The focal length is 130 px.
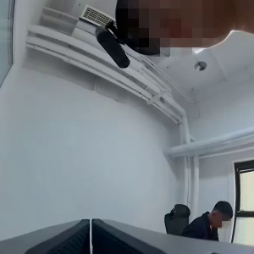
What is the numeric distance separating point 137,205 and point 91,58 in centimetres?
212.5

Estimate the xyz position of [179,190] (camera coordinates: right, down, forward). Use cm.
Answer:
(114.1, 123.4, 246.1)

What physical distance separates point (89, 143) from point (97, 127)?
273 millimetres

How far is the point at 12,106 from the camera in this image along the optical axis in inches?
41.80

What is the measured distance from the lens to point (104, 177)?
1482mm

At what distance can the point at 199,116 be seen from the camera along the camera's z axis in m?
2.592

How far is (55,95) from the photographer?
148.8cm

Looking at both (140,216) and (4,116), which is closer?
(4,116)

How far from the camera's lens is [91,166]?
142.9 cm

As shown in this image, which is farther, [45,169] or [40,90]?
[40,90]

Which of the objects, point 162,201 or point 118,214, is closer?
point 118,214

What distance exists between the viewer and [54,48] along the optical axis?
132.7 centimetres

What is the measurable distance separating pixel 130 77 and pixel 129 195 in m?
1.721

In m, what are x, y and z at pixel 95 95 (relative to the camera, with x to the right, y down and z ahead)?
(-0.450, -0.495, 1.942)

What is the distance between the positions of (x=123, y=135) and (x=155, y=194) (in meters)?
1.130

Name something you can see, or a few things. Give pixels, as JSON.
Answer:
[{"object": "seated person", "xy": [210, 219]}]

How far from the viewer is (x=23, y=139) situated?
3.345 feet

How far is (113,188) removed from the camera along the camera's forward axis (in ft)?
4.916
